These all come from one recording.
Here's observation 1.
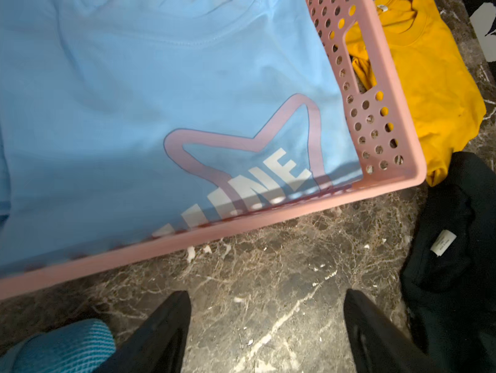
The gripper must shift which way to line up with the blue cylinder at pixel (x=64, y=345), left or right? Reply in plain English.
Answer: Looks like left.
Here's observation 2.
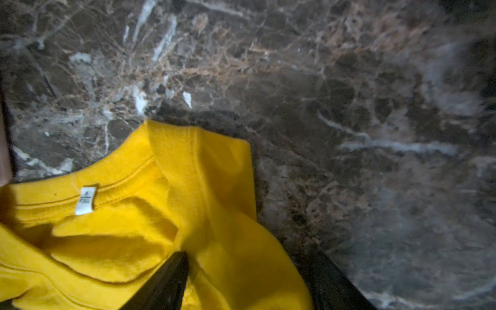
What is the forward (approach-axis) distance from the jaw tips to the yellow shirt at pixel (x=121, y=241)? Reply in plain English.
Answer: That'd be 15mm.
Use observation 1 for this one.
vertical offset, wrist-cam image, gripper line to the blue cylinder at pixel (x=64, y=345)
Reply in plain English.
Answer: 34mm down in the tool frame.
